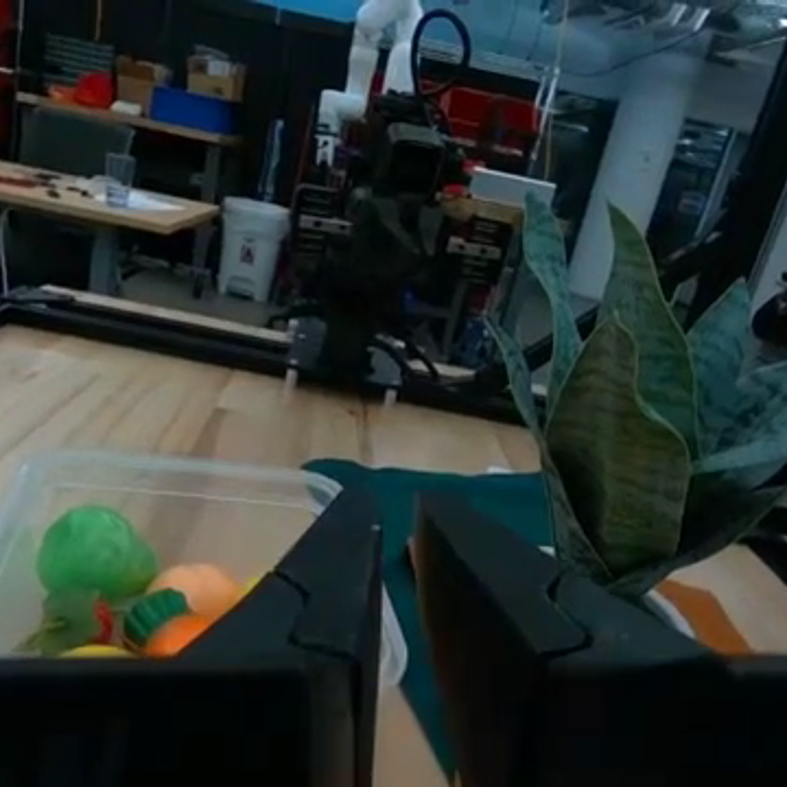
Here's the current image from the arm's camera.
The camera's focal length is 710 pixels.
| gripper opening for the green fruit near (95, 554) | 5.6 cm |
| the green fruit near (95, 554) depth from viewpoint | 33.9 cm |
